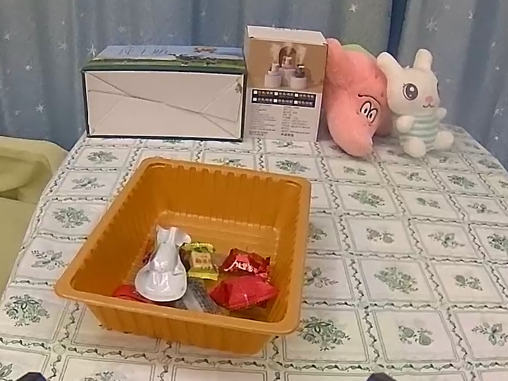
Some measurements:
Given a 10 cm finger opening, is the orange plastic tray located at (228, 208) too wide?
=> yes
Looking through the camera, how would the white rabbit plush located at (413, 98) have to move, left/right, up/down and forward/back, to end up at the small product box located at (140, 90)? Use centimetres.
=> 46.1 cm to the left, then 0.5 cm up, then 2.2 cm forward
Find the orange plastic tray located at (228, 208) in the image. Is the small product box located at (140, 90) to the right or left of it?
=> left
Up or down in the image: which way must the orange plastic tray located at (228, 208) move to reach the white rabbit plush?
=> up
